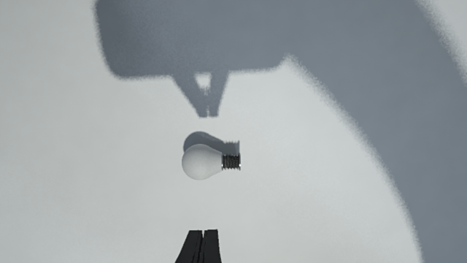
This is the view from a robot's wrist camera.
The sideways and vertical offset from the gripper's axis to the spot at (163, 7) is 43 millimeters left and 133 millimeters up.
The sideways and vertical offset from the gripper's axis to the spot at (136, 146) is 77 millimeters left and 11 millimeters up.
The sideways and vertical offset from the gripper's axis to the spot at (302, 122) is 80 millimeters right and 35 millimeters up.
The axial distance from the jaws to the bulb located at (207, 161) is 90 millimeters.
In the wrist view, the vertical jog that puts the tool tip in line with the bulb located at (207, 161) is 8 millimeters up.
